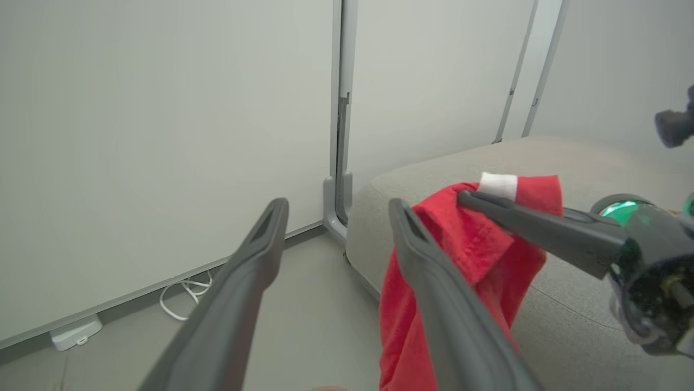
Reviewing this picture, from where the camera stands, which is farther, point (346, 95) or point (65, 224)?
point (346, 95)

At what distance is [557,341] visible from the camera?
0.317 meters

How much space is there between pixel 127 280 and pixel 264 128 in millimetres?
489

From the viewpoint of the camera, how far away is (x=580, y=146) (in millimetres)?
872

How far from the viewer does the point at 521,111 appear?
4.613 ft

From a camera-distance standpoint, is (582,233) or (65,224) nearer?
(582,233)

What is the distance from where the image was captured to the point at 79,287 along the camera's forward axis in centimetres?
55.0

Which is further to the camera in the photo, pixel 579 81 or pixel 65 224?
pixel 579 81

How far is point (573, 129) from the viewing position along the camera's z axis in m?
1.225

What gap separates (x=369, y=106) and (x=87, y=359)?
97.1cm

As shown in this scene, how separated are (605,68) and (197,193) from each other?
1.613 m

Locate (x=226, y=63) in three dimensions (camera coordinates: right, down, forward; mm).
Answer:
(-263, -273, 570)

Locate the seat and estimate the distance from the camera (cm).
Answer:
(569, 162), 69.3 cm

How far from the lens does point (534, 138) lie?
100.6 cm

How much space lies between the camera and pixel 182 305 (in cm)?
68.7

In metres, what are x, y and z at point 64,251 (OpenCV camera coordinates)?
(-0.579, 0.130, 0.510)

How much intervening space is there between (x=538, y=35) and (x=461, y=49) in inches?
21.68

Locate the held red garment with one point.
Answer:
(479, 248)

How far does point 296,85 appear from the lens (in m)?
0.688
